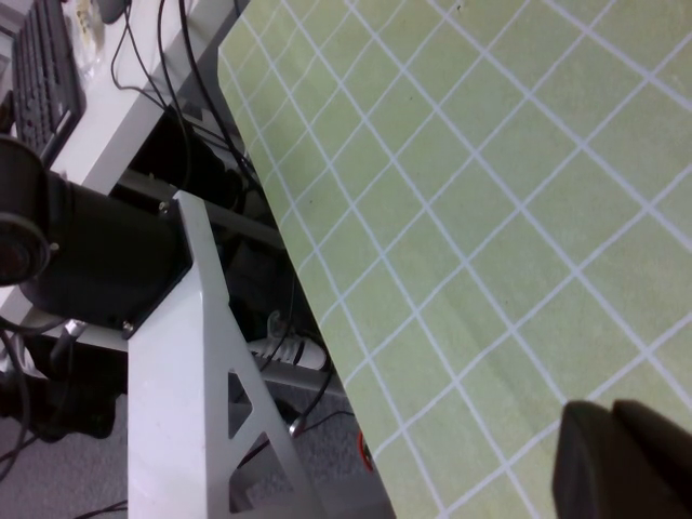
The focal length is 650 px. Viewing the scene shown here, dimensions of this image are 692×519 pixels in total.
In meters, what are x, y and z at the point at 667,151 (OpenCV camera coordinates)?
(0.139, -0.053, 0.285)

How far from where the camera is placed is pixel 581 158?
1.026 ft

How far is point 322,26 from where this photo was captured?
1.615ft

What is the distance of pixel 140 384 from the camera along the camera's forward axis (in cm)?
50.0

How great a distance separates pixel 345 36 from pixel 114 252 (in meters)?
0.223

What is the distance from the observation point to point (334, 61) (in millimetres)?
471

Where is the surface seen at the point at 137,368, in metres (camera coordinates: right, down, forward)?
(-0.159, 0.073, 0.507)

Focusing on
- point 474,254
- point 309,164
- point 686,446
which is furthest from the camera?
point 309,164

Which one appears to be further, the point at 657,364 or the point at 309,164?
the point at 309,164

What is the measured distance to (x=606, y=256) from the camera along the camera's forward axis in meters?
0.291

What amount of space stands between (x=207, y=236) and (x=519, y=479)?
1.034ft

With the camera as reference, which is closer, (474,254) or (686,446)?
(686,446)

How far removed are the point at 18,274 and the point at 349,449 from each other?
1.055 m

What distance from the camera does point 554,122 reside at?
0.329 metres

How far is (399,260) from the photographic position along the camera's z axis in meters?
0.377

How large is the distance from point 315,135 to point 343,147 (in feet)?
0.116

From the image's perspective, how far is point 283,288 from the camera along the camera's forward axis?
1551 mm

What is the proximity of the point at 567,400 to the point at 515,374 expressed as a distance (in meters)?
0.028

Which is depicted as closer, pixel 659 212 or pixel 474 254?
pixel 659 212

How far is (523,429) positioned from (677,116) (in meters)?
0.152

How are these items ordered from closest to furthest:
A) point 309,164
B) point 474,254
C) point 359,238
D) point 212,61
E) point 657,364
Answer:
point 657,364, point 474,254, point 359,238, point 309,164, point 212,61

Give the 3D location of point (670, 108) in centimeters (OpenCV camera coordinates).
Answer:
(14.3, -7.2, 28.9)

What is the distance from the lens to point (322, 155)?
454 millimetres
